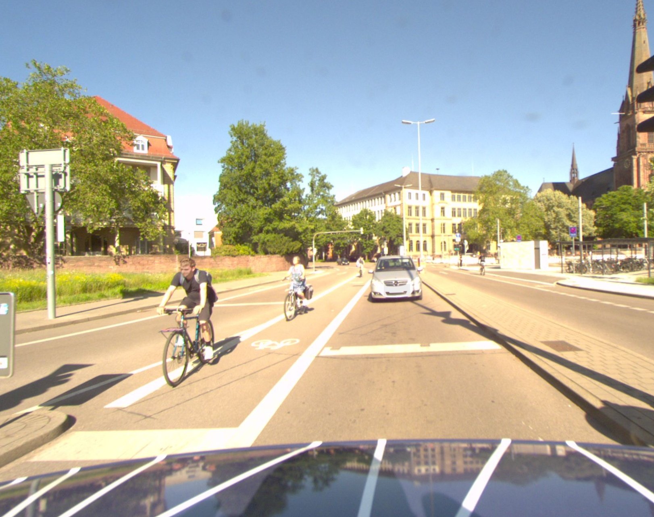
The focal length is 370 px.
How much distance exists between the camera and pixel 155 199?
4245cm

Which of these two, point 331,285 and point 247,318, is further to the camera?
point 331,285

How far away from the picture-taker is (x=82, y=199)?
36.4 metres

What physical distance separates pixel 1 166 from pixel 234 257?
20240 mm

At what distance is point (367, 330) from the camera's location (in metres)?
8.37

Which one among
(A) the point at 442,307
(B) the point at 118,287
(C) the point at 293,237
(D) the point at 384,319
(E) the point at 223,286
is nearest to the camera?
(D) the point at 384,319

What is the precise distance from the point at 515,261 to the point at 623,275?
39.5ft

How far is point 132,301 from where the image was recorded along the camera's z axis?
57.5 ft

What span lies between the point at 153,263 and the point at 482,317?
38.1 m

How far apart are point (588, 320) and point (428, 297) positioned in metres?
6.29

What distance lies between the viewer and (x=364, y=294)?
16.8 metres

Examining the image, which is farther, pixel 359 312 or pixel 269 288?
pixel 269 288

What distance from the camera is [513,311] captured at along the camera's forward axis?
8870 mm

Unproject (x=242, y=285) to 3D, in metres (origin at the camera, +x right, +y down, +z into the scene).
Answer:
(-5.49, 1.82, 26.32)

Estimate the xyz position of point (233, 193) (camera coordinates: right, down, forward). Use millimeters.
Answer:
(-13613, -9756, 58665)

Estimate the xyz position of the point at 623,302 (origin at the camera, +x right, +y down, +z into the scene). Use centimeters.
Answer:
(983, 147, 1077)

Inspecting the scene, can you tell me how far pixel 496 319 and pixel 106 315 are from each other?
12.6m

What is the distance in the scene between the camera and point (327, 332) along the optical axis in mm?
8440

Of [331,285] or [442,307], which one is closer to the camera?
[442,307]

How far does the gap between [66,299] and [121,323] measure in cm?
541

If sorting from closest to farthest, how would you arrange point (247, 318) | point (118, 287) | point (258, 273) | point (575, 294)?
point (247, 318)
point (575, 294)
point (118, 287)
point (258, 273)

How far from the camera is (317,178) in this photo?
56923 mm

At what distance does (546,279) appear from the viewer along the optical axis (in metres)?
21.3
